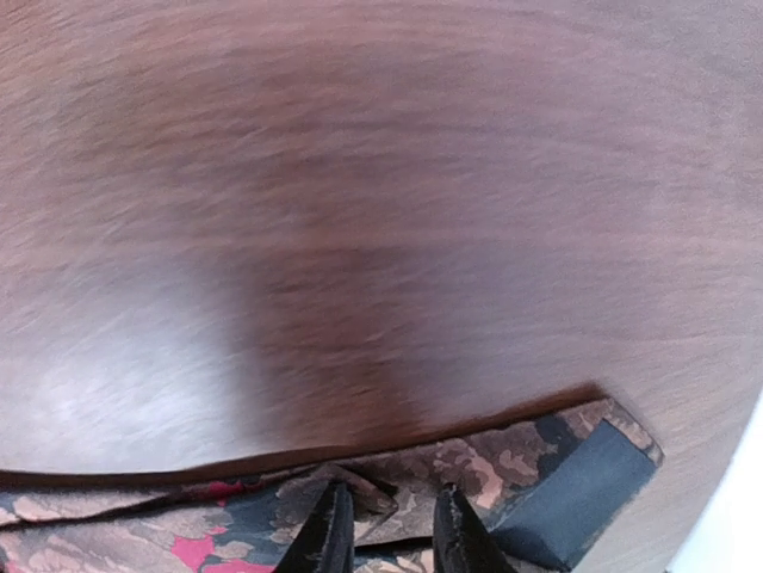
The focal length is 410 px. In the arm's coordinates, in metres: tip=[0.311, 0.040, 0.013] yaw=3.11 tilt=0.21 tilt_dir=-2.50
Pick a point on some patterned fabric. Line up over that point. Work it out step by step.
Patterned fabric: pixel (231, 525)
Going straight down, the gripper lands at: (394, 500)
Gap right in the picture ≈ -0.043 m
Gap up in the picture ≈ -0.004 m
Picture right, in the arm's axes = (cos(yaw), sin(yaw)) = (cos(3.11), sin(3.11)) = (-1.000, 0.032)
Picture up, in the arm's axes = (-sin(yaw), cos(yaw)) = (-0.032, -1.000)
Move = gap right × picture right + gap up × picture up = -0.043 × (-1.000, 0.032) + (-0.004) × (-0.032, -1.000) = (0.043, 0.003) m
Target = tip + move = (0.311, 0.040) + (0.043, 0.003) = (0.354, 0.043) m
Length of the move = √(0.043² + 0.003²) = 0.043 m
Lined up to begin with (within 0.02 m)? 0.043 ≥ 0.02, so no
